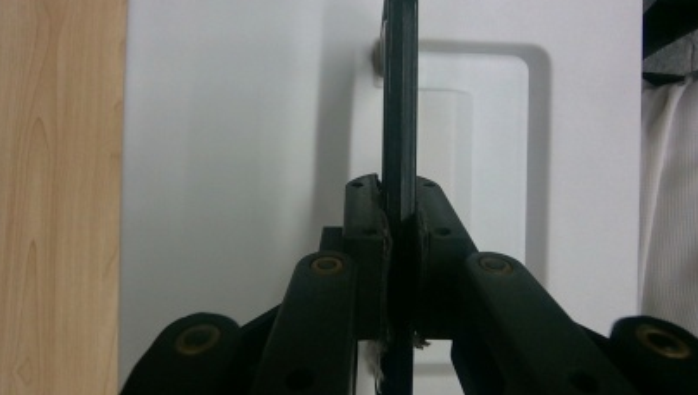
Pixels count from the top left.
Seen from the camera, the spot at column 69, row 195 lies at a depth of 299 mm.
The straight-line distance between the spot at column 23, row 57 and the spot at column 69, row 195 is 118 mm.
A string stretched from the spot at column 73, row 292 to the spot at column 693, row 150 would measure 524 mm.
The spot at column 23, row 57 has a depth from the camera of 300 mm.
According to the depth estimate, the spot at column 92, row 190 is 300 mm from the camera.
